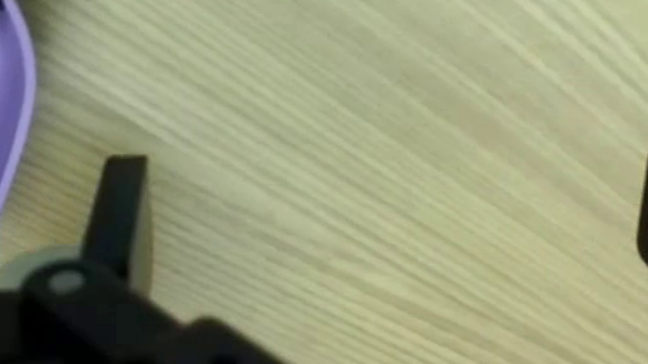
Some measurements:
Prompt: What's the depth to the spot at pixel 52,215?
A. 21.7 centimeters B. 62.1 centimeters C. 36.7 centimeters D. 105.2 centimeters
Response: C

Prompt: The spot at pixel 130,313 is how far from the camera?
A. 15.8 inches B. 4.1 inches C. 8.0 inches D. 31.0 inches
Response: B

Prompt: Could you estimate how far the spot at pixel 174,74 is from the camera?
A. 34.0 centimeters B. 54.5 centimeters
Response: A

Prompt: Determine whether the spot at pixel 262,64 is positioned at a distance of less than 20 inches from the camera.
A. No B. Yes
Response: B

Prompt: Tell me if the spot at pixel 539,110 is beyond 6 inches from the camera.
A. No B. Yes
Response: B

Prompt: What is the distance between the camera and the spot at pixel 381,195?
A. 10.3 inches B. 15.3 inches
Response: B

